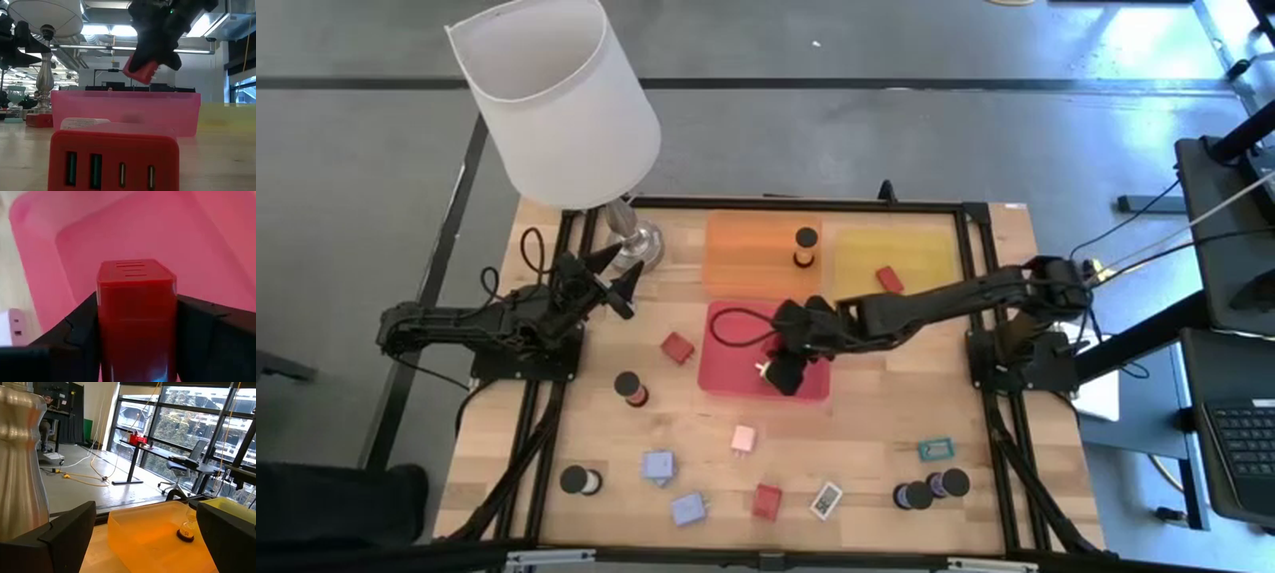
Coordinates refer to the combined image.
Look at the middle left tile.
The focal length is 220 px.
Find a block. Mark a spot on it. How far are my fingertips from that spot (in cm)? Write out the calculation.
Where the fingertips would meet: pixel (135, 302), depth ≈ 10.9 cm
Block: pixel (136, 315), depth ≈ 7.4 cm
Forward = object depth - fingertip depth = 7.4 - 10.9 = -3.5 cm
Right of the fingertips ≈ -0.3 cm
Down from the fingertips ≈ -0.2 cm
Total distance = sqrt(forward^2 + right^2 + down^2) = sqrt((-3.5)^2 + (-0.3)^2 + (-0.2)^2) = 3.5 cm
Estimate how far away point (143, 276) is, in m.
0.078
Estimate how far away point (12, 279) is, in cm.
26.0
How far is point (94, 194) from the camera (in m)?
0.240
